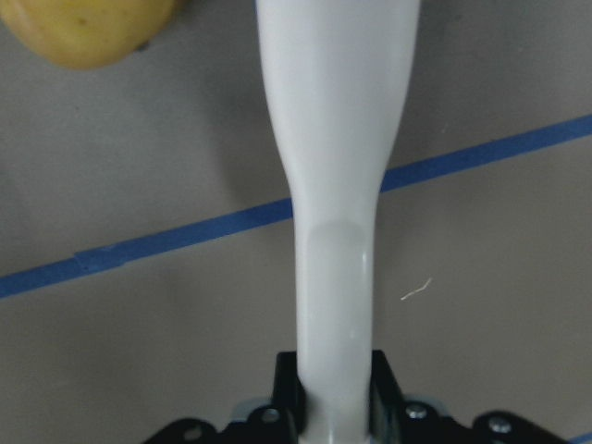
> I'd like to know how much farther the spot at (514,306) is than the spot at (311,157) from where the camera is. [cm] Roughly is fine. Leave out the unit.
12
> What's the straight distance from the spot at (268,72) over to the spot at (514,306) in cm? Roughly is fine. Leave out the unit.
20
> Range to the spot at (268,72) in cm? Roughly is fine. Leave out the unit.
12
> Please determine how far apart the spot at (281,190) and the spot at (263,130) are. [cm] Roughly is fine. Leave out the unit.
3
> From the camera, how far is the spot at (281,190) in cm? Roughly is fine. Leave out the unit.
18
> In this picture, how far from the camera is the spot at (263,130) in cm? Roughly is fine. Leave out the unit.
17
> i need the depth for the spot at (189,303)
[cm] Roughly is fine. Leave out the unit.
20
